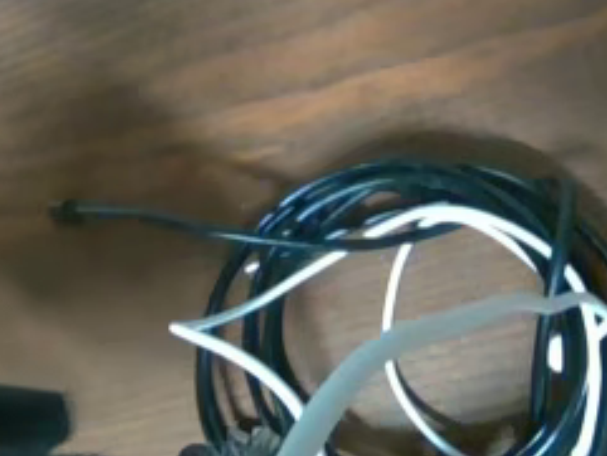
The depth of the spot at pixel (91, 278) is 35.6cm.
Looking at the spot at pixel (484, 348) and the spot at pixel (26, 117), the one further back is the spot at pixel (26, 117).
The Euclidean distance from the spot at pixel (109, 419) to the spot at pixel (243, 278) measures 8.5cm.
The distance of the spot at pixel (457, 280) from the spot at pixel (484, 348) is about 2.6cm.
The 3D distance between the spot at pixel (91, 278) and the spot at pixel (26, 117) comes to 9.0cm.
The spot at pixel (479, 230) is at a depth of 30.5cm.
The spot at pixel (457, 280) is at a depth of 30.5cm.
